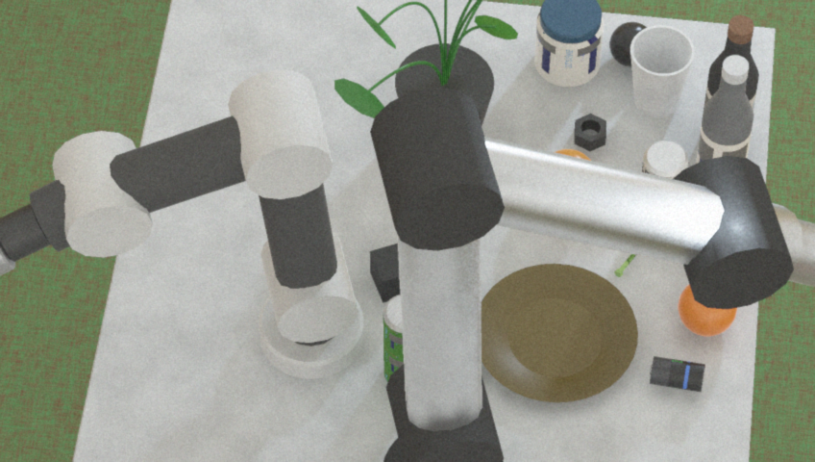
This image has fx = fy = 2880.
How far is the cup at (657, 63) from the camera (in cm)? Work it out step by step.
Physical size ~ 11.4 cm
Opposite edges: (642, 113), (669, 26)
Size in pixels = sqrt((669 - 642)**2 + (113 - 26)**2) = 91 px
Distance from the camera = focal length * physical size / size in pixels = 2880 * 11.4 / 91 = 360.8 cm
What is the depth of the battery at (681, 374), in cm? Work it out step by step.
Physical size ~ 6.2 cm
Opposite edges: (650, 369), (703, 378)
Size in pixels = sqrt((703 - 650)**2 + (378 - 369)**2) = 54 px
Distance from the camera = focal length * physical size / size in pixels = 2880 * 6.2 / 54 = 330.7 cm
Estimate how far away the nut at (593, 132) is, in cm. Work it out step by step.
Physical size ~ 3.8 cm
Opposite edges: (575, 132), (605, 132)
Size in pixels = 605 - 575 = 30 px
Distance from the camera = focal length * physical size / size in pixels = 2880 * 3.8 / 30 = 364.8 cm
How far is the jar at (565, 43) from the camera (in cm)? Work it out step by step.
Physical size ~ 8.2 cm
Opposite edges: (535, 43), (602, 43)
Size in pixels = 602 - 535 = 67 px
Distance from the camera = focal length * physical size / size in pixels = 2880 * 8.2 / 67 = 352.5 cm
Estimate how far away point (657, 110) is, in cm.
355.8
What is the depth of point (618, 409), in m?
3.335
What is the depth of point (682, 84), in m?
3.528
